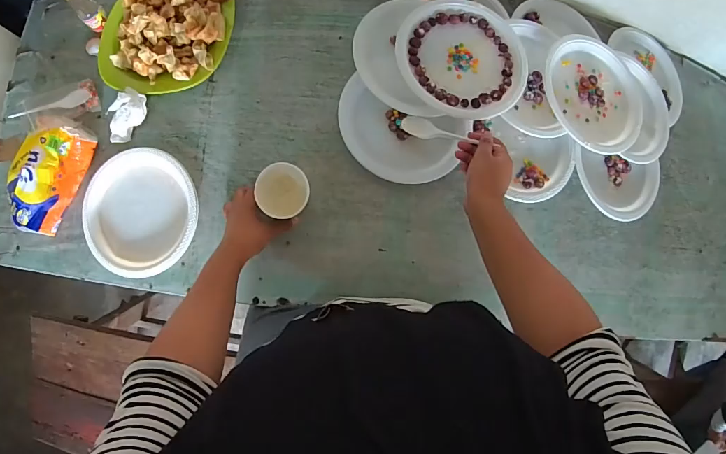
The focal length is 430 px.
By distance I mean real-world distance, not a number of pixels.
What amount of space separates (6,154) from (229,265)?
0.573m

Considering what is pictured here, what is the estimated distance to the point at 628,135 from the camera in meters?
0.658

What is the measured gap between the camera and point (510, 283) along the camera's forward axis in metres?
0.451

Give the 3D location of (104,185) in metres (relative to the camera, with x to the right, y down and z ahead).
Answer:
(-0.424, -0.075, 0.619)

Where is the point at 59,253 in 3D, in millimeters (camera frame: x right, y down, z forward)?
(-529, 43, 620)

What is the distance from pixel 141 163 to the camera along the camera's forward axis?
0.634 m

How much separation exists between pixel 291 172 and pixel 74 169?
385mm

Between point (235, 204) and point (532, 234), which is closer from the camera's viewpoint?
point (235, 204)

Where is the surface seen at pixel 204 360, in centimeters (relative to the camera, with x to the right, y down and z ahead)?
(-15.7, 13.6, 40.1)

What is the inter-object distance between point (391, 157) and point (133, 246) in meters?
0.439

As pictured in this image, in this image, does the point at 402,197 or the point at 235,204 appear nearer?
the point at 235,204

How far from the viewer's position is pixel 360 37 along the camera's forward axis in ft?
2.107

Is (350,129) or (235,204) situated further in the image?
(350,129)

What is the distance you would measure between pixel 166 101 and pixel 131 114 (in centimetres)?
6.8

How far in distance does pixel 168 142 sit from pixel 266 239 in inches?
10.00

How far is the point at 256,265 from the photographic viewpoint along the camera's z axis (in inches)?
25.59

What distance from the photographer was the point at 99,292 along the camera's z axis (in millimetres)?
1371

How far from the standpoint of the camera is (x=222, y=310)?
1.538ft

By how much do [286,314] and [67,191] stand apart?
431 millimetres

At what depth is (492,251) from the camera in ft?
1.575

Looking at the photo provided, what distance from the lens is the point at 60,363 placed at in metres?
0.818
